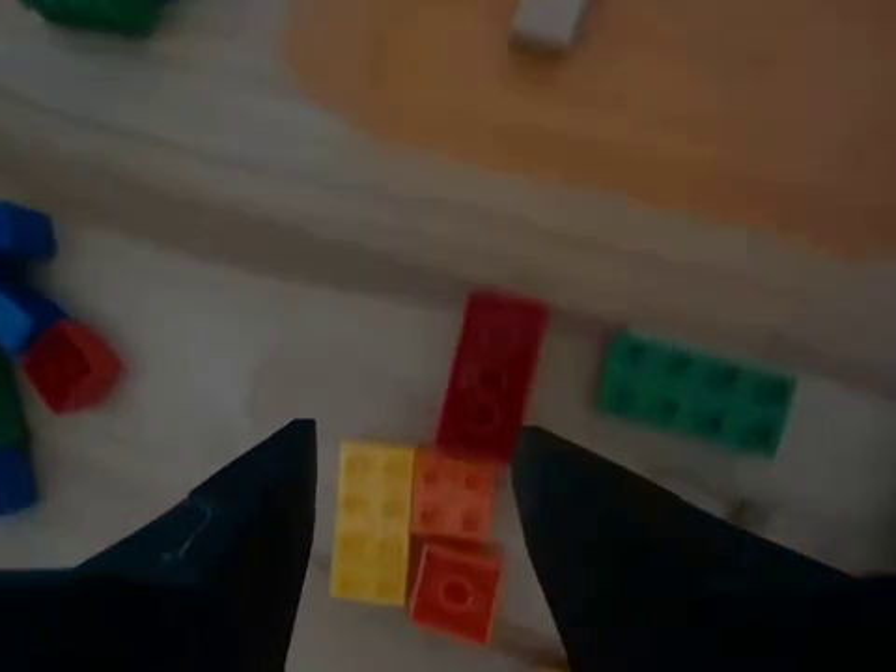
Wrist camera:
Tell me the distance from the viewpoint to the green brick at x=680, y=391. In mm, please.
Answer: The green brick at x=680, y=391 sits about 225 mm away.
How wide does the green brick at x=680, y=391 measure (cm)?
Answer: 3.1 cm, roughly.
